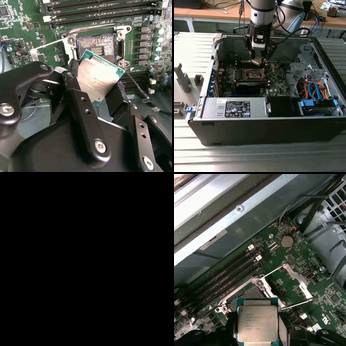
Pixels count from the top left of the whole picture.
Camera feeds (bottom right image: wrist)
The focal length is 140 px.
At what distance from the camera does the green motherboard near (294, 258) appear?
About 9.6 inches.

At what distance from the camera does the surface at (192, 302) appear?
About 9.0 inches.

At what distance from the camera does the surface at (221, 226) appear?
About 3.6 inches.

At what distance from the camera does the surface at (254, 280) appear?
About 9.3 inches.

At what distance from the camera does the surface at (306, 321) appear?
About 8.8 inches.

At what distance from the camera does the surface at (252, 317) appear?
About 5.6 inches.

